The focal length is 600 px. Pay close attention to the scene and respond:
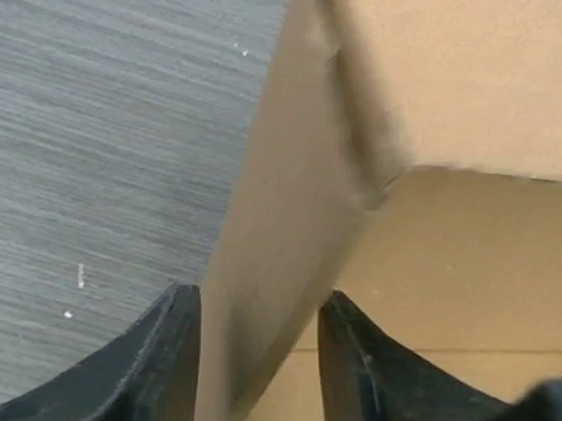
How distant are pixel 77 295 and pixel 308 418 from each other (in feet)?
0.37

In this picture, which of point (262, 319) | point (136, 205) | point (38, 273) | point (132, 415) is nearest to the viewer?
point (132, 415)

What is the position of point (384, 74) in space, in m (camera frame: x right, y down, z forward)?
(0.019, -0.024, 0.108)

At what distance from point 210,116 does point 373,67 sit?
19.8 cm

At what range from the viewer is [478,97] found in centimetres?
11.1

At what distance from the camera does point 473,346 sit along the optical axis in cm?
26.9

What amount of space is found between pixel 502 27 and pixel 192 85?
0.20m

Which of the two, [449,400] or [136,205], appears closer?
[449,400]

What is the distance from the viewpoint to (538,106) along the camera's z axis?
115mm

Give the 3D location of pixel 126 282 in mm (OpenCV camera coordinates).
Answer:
(-68, 32, 258)

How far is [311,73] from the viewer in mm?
123

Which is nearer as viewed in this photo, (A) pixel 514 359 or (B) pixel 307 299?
(B) pixel 307 299

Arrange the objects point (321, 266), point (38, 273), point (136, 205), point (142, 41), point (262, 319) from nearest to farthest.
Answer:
point (321, 266) < point (262, 319) < point (38, 273) < point (136, 205) < point (142, 41)

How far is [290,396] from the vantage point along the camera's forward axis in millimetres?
249

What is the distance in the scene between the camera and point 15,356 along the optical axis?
0.777ft

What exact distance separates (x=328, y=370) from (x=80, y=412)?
0.210ft

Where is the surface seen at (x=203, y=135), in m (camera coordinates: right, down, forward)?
(-0.038, -0.037, 0.293)

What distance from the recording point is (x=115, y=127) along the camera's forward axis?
28.4 cm

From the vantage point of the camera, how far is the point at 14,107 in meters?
0.28

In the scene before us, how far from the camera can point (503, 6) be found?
0.13 m

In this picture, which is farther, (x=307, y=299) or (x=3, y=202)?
(x=3, y=202)

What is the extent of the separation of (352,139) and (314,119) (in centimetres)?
1.5

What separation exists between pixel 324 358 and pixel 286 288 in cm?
2.0
